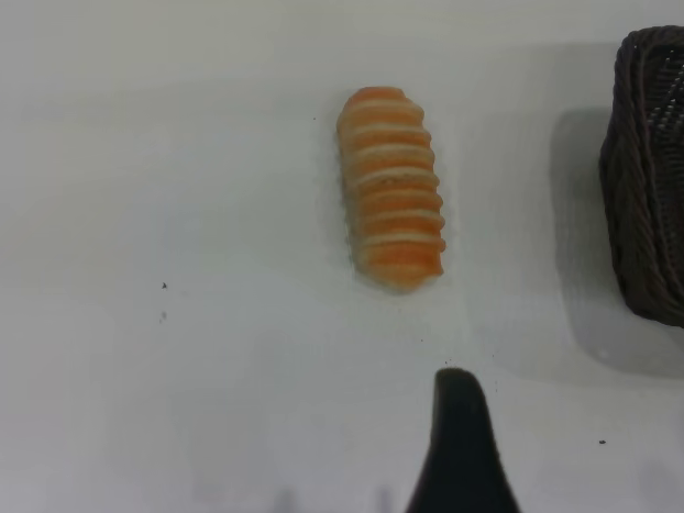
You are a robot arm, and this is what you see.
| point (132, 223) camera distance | 463mm |
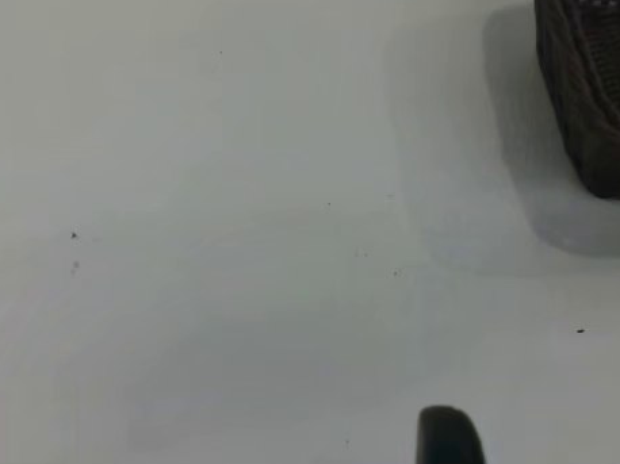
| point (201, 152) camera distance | 525mm |
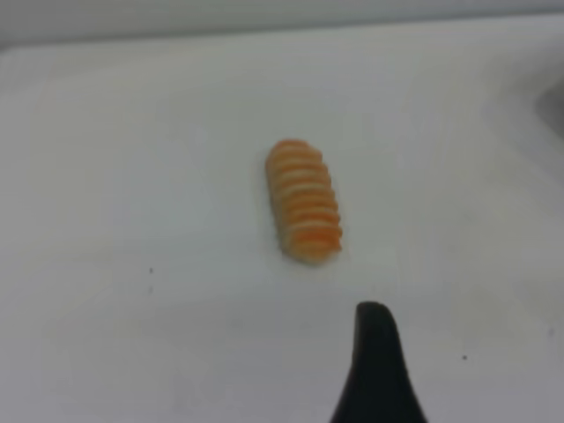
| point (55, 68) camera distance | 677mm |
